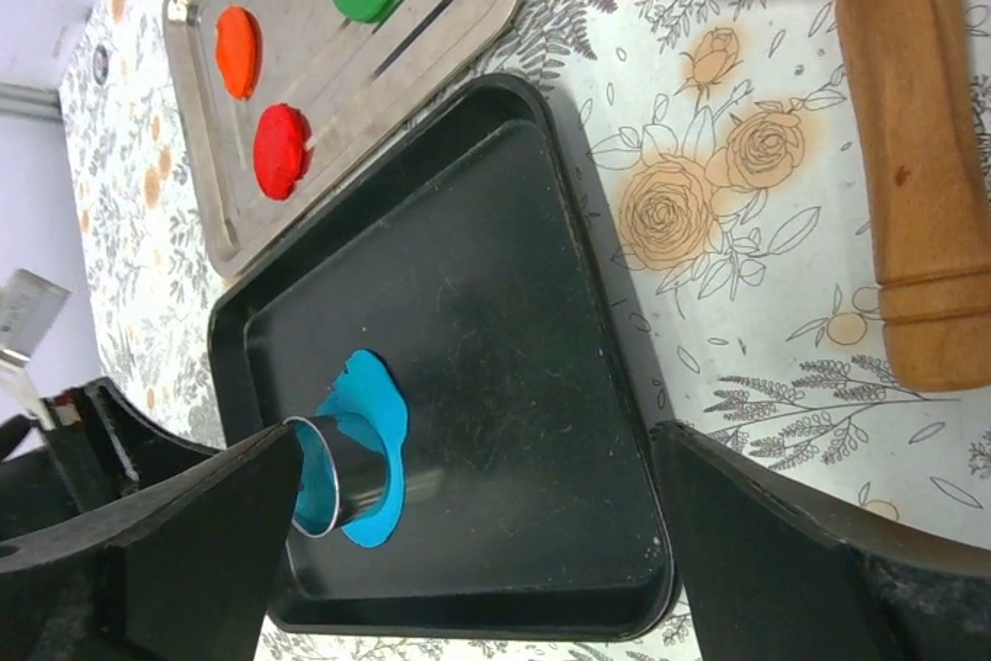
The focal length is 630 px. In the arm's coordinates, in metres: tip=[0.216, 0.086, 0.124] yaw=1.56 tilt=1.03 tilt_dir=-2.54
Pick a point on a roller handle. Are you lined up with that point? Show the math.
Roller handle: pixel (900, 35)
Spot straight below the gripper: (702, 372)
Error right in the picture: about 0.062 m
Error up in the picture: about 0.102 m
Picture right, in the arm's axes = (cos(yaw), sin(yaw)) = (cos(1.56), sin(1.56)) = (0.011, 1.000)
Picture up, in the arm's axes = (-sin(yaw), cos(yaw)) = (-1.000, 0.011)
Move = error right * picture right + error up * picture up = 0.062 * (0.011, 1.000) + 0.102 * (-1.000, 0.011) = (-0.101, 0.063) m
New position = tip + move = (0.216, 0.086) + (-0.101, 0.063) = (0.115, 0.149) m
Length of the move = sqrt((-0.101)^2 + 0.063^2) = 0.119 m
Lined up (within 0.02 m)? 0.119 >= 0.02, so no
